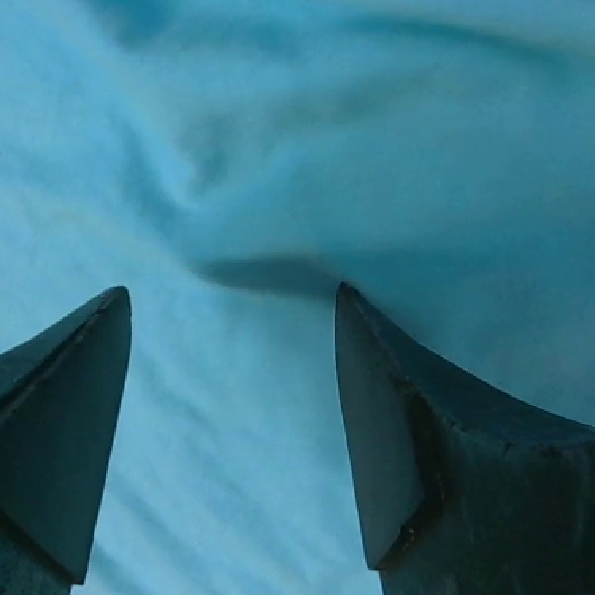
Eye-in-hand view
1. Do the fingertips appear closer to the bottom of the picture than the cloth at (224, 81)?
yes
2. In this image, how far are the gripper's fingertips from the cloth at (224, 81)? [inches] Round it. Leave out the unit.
2
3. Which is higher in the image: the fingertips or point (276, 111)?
point (276, 111)
